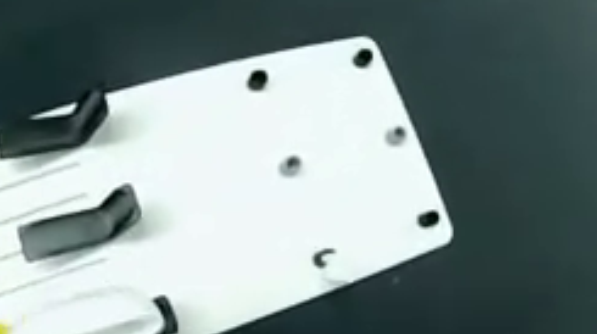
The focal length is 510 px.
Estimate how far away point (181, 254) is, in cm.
29.5
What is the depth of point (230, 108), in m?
0.315
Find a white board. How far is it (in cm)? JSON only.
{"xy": [237, 223], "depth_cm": 30.6}
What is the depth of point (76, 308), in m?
0.143
